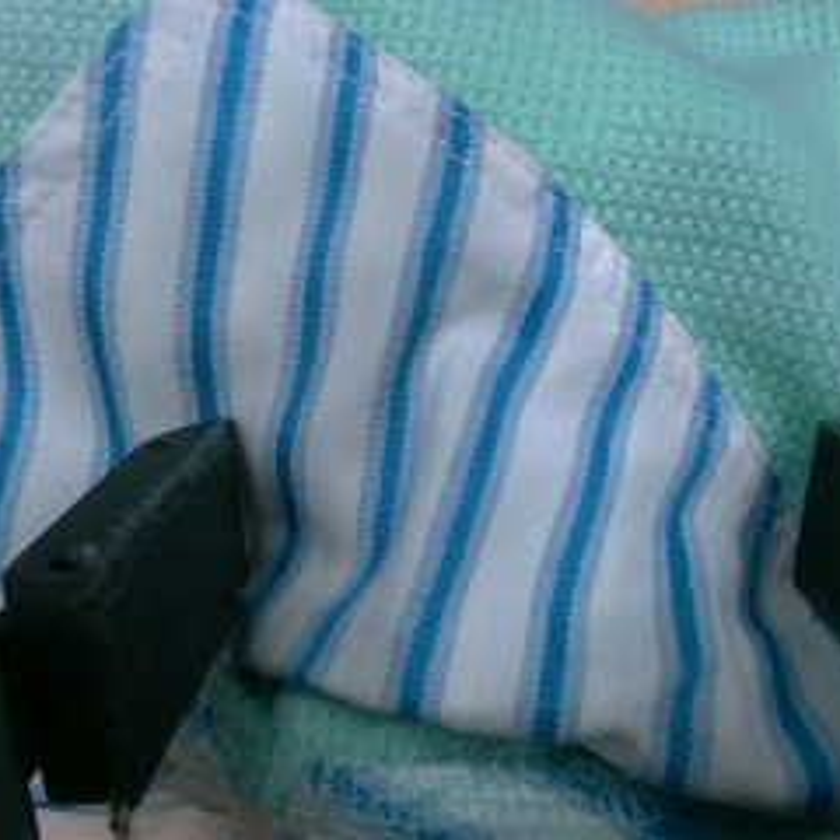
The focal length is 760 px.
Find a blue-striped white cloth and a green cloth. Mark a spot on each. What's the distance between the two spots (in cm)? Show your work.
Blue-striped white cloth: pixel (260, 246), depth ≈ 8.9 cm
Green cloth: pixel (785, 141), depth ≈ 8.9 cm
Difference in the image plane ≈ 6.3 cm
Depth difference = 8.9 - 8.9 = 0.0 cm
Distance = √(difference in the image plane² + depth difference²) = √(6.3² + 0.0²) = 6.3 cm
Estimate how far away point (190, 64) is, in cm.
8.6
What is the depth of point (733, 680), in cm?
8.5
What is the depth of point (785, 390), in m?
0.090
